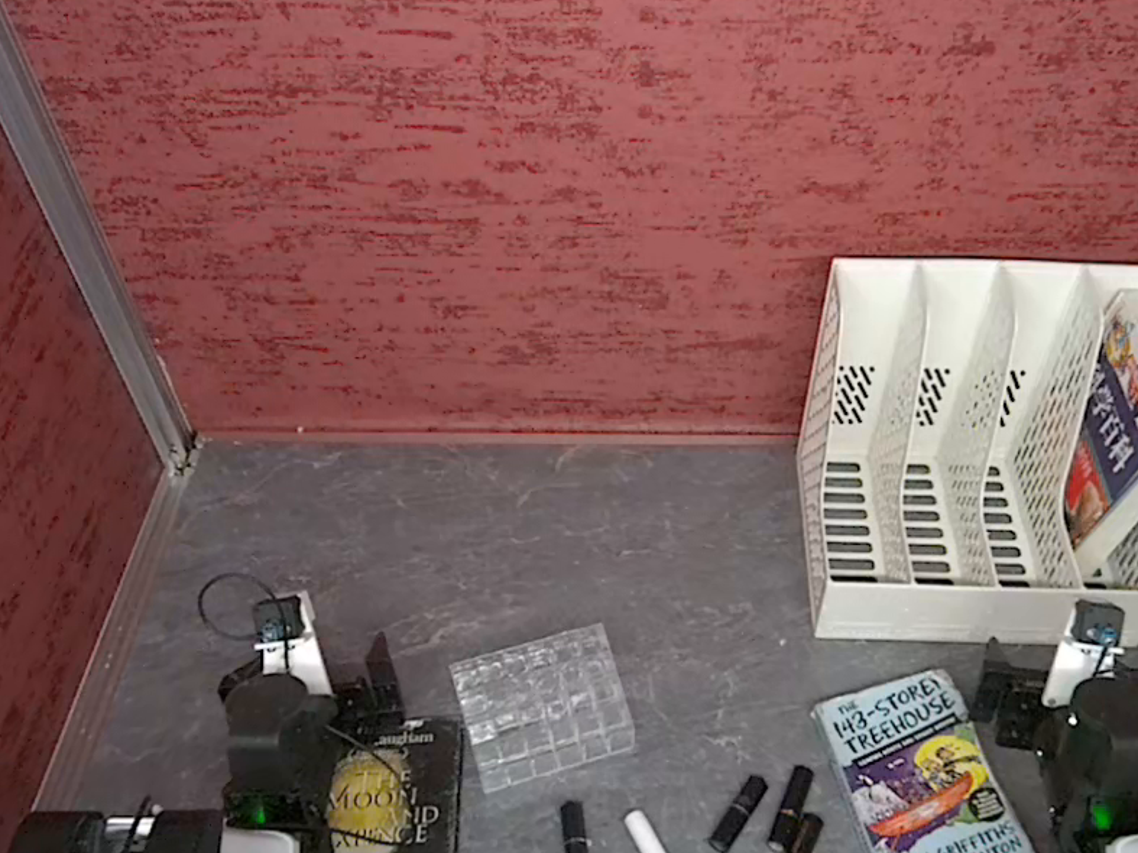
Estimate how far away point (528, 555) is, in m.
1.126
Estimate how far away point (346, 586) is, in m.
1.106
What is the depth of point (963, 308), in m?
1.055
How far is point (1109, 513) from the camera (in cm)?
102.2
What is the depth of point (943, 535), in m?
1.147
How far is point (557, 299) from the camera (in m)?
1.122
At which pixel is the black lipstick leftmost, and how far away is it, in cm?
(576, 847), 91.0 cm
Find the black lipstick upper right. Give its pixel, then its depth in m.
(778, 840), 0.919 m
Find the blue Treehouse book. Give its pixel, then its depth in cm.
(936, 820), 91.2 cm
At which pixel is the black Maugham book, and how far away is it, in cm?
(383, 849), 89.4 cm
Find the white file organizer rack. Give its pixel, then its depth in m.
(934, 454), 1.217 m
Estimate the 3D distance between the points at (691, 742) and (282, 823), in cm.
39.1
